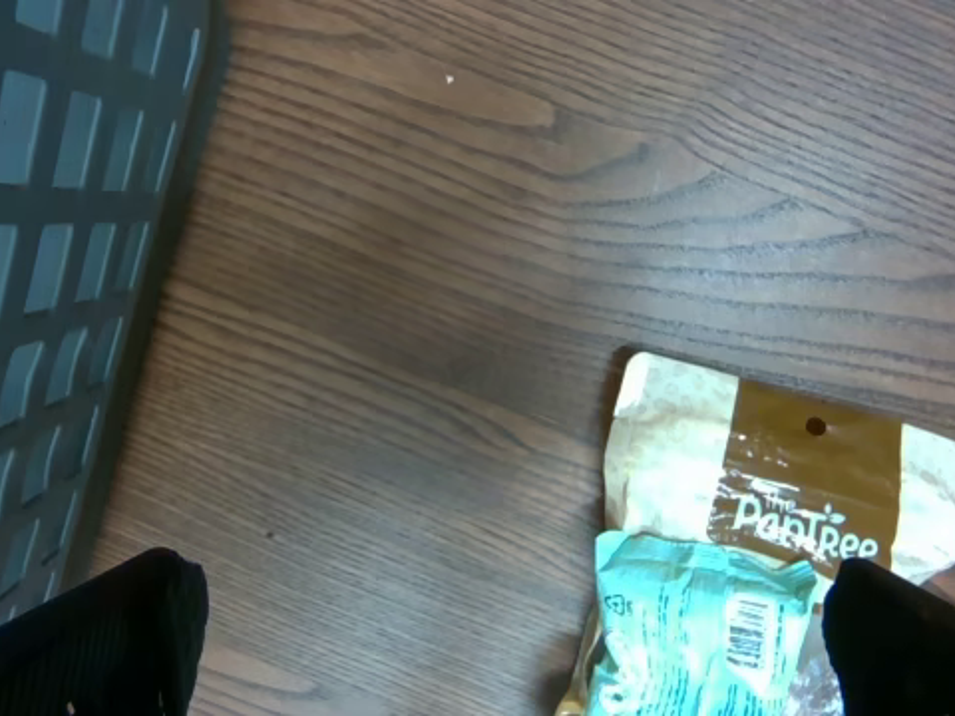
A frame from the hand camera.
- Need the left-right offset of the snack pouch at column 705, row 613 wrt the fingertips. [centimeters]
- Right 7.3 centimetres.
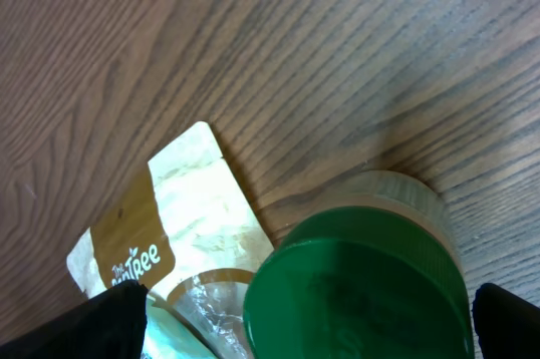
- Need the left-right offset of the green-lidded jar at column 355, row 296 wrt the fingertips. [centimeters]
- Right 1.0 centimetres.
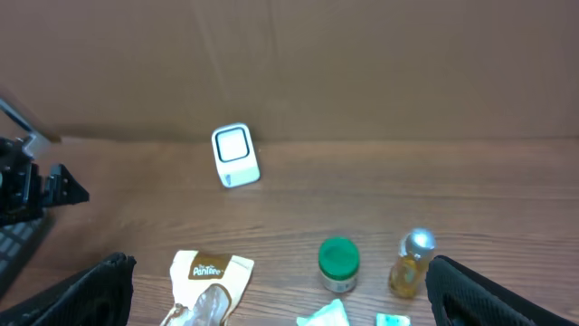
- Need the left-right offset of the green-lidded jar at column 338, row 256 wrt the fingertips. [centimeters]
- Right 8.0 centimetres.
